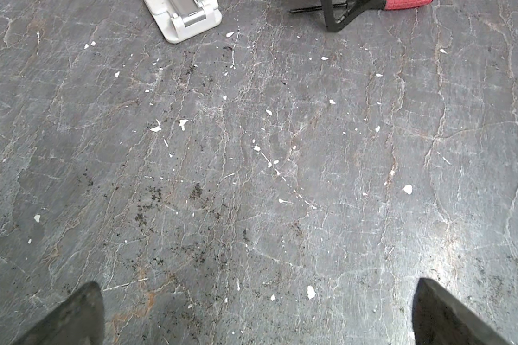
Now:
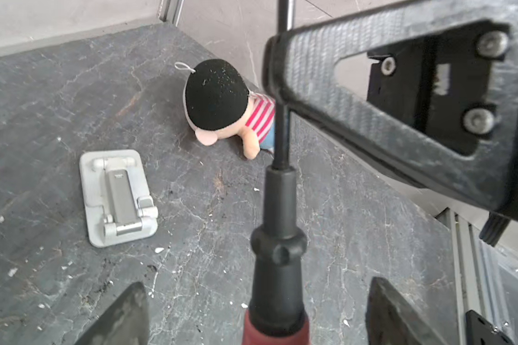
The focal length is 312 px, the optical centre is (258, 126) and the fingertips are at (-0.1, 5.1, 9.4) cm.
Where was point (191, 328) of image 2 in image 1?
[276, 83]
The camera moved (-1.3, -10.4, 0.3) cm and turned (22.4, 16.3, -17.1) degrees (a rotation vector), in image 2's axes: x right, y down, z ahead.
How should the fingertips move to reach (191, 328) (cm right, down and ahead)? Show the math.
Same point in image 1: (276, 83)
Lens distortion: small, but non-square pixels can throw off triangulation
Estimated depth ≈ 29.1 cm
Right of the camera ≈ -6.3 cm
Down from the camera ≈ 17.6 cm
From the fingertips = (right, down, depth) - fingertips = (-6.3, 17.6, 29.1) - (-0.1, 5.1, 9.4) = (-6.2, 12.5, 19.7) cm
Between the fingers? no
